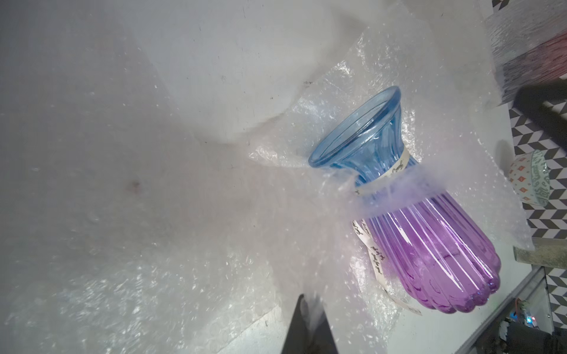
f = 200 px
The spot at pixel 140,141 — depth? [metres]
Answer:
About 0.153m
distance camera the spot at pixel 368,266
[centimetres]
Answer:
About 22.1cm
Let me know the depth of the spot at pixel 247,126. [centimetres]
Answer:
About 19.3cm
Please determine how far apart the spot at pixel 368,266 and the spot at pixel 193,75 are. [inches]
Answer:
About 9.9in
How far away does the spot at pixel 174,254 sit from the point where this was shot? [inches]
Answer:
About 6.2in
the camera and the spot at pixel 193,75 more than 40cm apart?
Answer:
No
